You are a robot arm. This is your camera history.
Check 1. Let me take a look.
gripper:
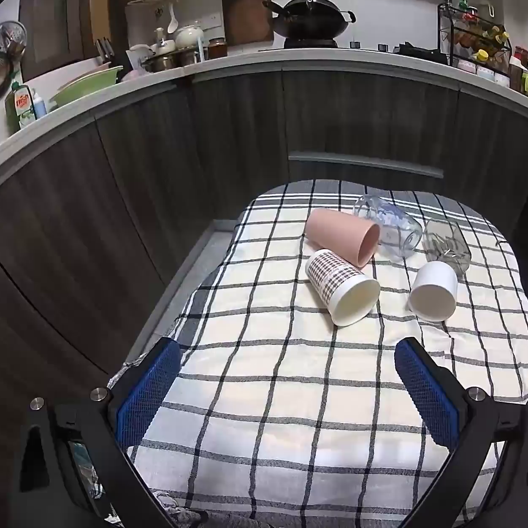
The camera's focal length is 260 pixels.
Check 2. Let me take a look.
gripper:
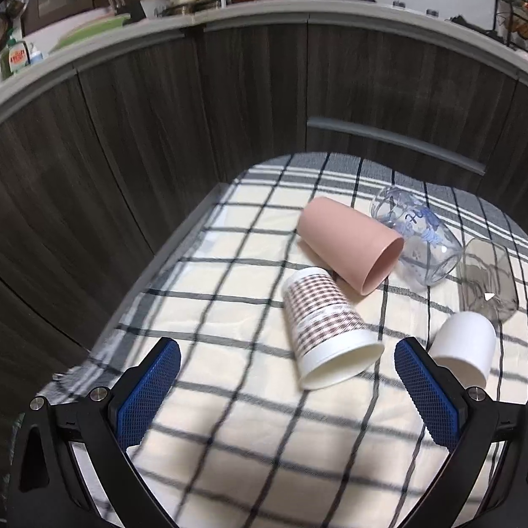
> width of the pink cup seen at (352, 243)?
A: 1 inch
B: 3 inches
B: 3 inches
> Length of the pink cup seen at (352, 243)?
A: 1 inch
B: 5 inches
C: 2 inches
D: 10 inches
B: 5 inches
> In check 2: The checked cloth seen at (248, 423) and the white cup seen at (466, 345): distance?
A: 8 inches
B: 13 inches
A: 8 inches
